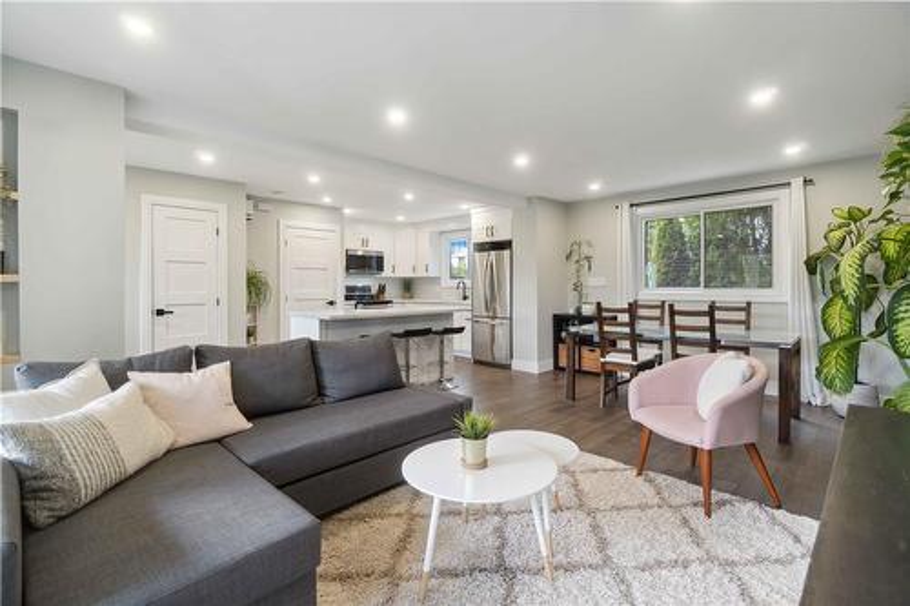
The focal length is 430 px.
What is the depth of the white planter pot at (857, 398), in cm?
348.7
